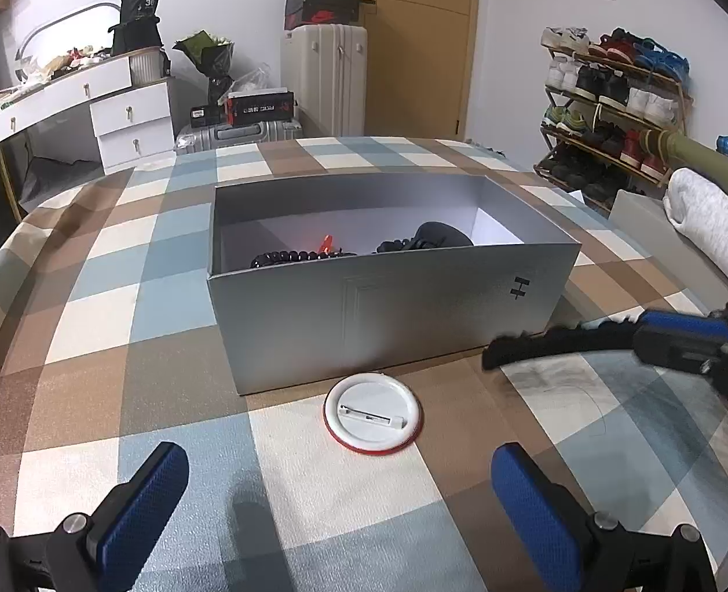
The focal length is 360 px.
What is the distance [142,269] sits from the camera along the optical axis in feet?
0.751

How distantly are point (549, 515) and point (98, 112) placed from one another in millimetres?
1669

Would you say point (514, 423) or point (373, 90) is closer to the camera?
point (514, 423)

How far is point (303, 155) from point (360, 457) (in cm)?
43.4

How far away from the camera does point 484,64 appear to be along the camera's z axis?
1873 millimetres

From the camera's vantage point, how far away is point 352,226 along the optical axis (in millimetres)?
230

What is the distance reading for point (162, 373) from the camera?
157 millimetres

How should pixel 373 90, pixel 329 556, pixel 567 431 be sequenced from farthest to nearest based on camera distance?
1. pixel 373 90
2. pixel 567 431
3. pixel 329 556

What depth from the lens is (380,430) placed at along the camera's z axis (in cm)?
14.2

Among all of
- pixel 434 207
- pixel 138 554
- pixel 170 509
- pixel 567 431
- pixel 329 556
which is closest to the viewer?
pixel 138 554

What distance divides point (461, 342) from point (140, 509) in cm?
16.0

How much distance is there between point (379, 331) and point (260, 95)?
49.98 inches

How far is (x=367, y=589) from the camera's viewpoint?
0.090 metres

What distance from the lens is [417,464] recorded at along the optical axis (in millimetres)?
132

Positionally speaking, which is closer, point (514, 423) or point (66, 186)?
point (514, 423)

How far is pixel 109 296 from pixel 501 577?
0.906 feet

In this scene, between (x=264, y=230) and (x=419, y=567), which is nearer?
(x=419, y=567)

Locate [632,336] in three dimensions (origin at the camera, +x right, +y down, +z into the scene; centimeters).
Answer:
(12.3, 1.3, 12.9)

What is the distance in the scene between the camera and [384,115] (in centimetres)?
197.1

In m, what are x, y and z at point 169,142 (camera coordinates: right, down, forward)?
(-0.796, -0.681, 1.250)

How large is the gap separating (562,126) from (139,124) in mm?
1770

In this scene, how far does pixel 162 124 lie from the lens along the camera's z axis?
1.189 m

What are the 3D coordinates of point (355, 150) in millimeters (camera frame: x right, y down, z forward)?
(-9, -218, 503)
